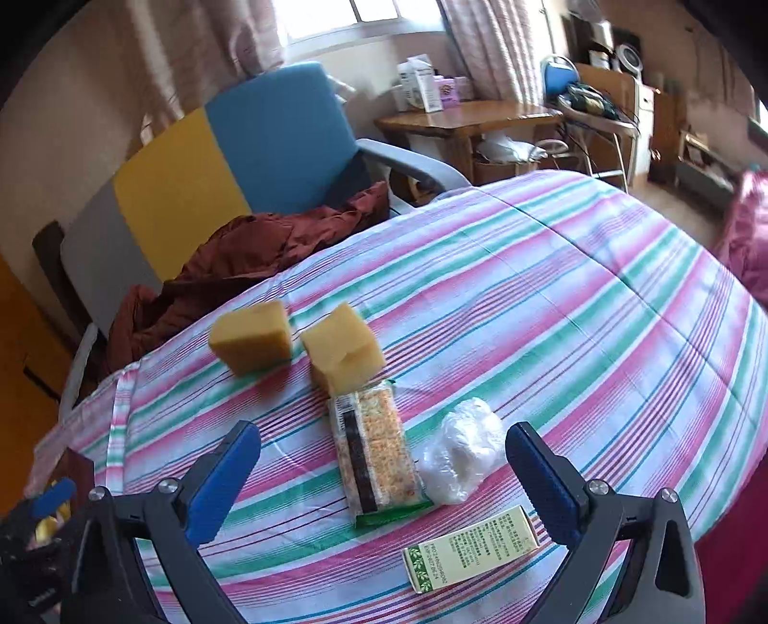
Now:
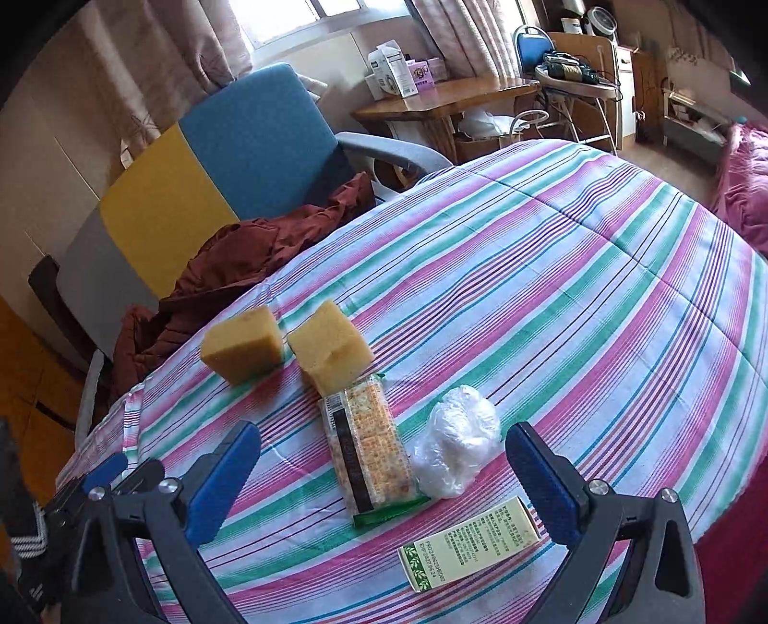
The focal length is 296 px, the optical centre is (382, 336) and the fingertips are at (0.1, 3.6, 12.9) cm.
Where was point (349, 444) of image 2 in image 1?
[357, 445]
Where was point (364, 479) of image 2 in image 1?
[369, 480]
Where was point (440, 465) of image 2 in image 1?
[449, 471]
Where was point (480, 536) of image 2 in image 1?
[483, 541]
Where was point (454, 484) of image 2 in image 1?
[459, 490]
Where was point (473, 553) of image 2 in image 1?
[476, 557]
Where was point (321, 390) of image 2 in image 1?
[331, 390]
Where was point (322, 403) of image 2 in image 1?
[331, 403]
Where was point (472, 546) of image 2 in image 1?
[475, 549]
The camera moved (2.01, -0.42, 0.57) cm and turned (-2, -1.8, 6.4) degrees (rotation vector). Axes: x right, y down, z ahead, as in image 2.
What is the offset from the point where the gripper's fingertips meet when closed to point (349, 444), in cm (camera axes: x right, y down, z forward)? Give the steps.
In image 1: (357, 445)
Lens distortion: small
With the camera's turn undone = (357, 445) rotated by (2, 1.8, -6.4) degrees = (378, 435)
Disparity in x = 378 - 349 = 29 px
Pixels from centre = 378 - 382 = -4 px
Depth = (focal length * move right - pixels from centre * move ahead) / disparity = (296 * 2.01 - (-4) * 0.57) / 29 = (594.96 - (-2.28)) / 29 = 597.24 / 29 = 20.6 cm
Right of the camera ≈ -2.4 cm
Down from the camera ≈ 7.9 cm
From the fingertips = (right, down, depth) - fingertips = (-2.4, 7.9, 20.6) - (0.1, 3.6, 12.9) = (-2.5, 4.3, 7.7) cm
Is that point where the fingertips would close? no
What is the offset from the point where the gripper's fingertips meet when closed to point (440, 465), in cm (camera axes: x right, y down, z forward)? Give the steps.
In image 1: (449, 471)
Lens distortion: too large to triangulate
Depth by eye ≈ 15.7 cm
Right of the camera ≈ 3.4 cm
Down from the camera ≈ 7.4 cm
From the fingertips = (right, down, depth) - fingertips = (3.4, 7.4, 15.7) - (0.1, 3.6, 12.9) = (3.3, 3.8, 2.8) cm
Is that point where the fingertips would close? no
